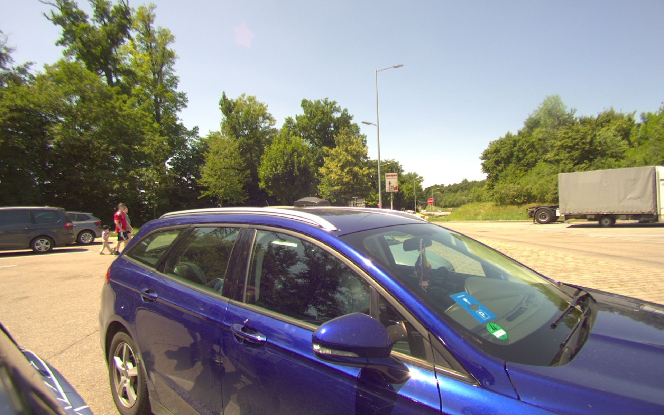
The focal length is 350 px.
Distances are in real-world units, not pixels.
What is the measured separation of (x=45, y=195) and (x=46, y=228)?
15.3m

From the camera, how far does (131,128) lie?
92.0ft

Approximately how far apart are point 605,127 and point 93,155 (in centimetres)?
5239

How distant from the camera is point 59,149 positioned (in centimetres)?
2637

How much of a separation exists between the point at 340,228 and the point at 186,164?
3911cm

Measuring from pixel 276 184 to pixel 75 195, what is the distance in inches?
654

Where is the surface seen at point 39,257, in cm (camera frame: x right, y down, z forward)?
(-996, 173, 1198)

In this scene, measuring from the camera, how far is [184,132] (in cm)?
4294

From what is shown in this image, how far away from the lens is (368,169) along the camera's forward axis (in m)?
24.3

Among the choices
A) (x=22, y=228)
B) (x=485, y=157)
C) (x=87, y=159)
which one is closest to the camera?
(x=22, y=228)

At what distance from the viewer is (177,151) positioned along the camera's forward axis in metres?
40.0

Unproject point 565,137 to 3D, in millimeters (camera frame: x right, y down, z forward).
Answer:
(25914, -7259, 37524)

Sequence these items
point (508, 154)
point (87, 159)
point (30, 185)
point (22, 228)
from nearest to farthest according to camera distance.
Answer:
1. point (22, 228)
2. point (30, 185)
3. point (87, 159)
4. point (508, 154)

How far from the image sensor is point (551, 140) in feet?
147

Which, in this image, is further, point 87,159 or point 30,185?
point 87,159

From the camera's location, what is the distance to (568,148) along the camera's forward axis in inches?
1464

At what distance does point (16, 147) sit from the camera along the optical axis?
858 inches

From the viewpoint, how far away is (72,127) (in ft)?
90.4

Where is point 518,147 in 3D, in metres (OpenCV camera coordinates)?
(25.02, -7.48, 44.96)

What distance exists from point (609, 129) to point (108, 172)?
5073 centimetres

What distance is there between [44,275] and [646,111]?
51.1 meters

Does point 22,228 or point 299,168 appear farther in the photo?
point 299,168

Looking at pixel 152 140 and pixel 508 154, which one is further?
pixel 508 154
